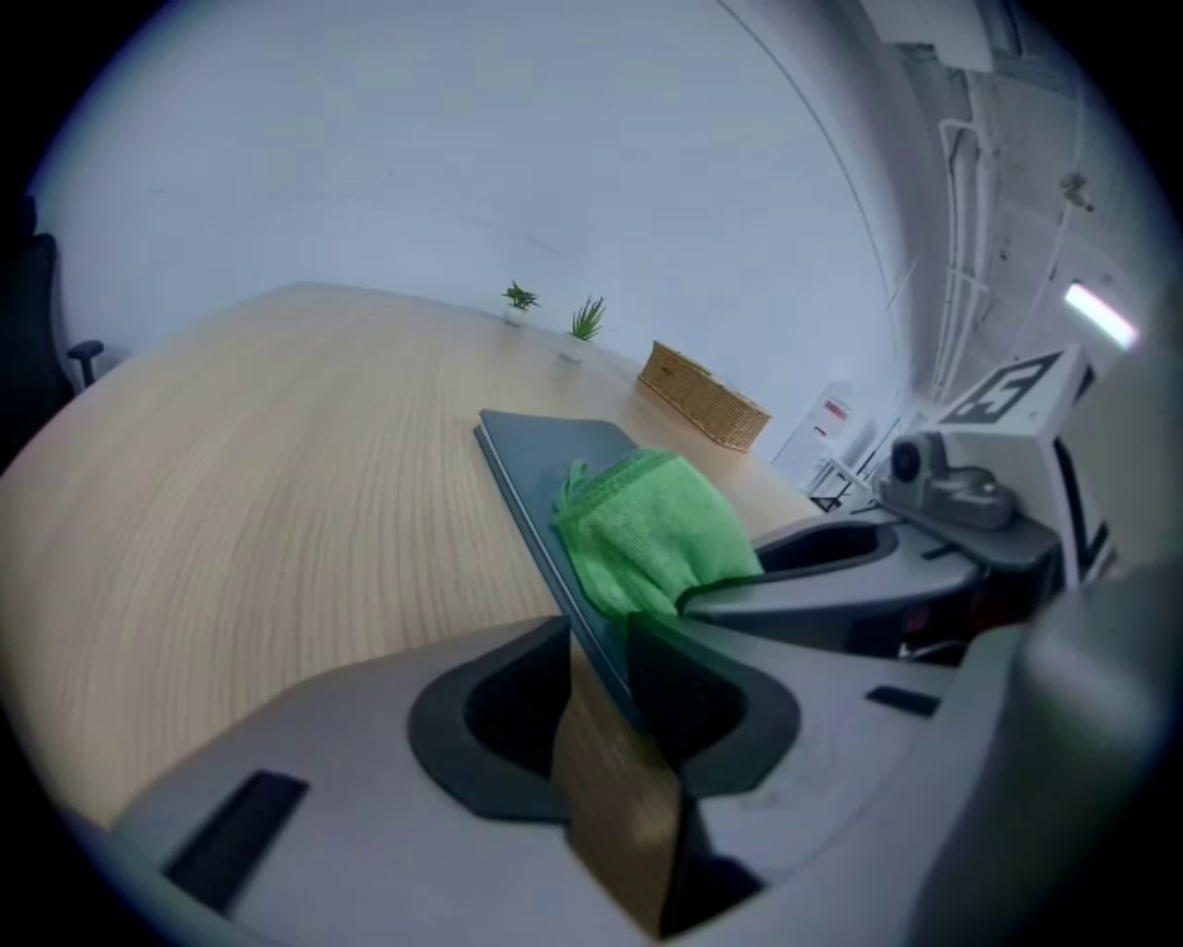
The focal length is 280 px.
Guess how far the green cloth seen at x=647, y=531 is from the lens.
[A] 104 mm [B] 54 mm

[A] 104 mm

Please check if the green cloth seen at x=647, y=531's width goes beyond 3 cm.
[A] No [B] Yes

[B] Yes

